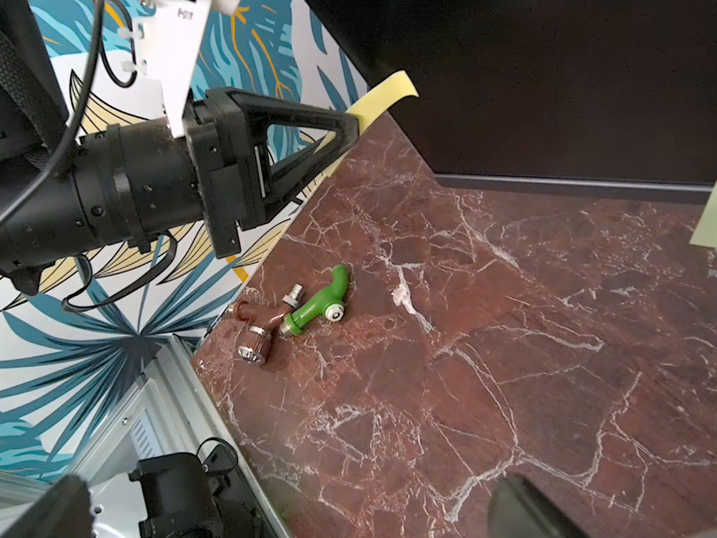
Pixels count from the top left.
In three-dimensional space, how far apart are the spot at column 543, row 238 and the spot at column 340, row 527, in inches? Around 13 inches
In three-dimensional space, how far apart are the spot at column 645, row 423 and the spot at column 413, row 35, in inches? Around 13 inches
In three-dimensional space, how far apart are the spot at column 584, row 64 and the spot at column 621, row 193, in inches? Around 4 inches
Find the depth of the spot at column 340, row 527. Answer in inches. Around 18 inches
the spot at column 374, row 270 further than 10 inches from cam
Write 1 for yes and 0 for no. 1
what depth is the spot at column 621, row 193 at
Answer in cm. Around 29 centimetres
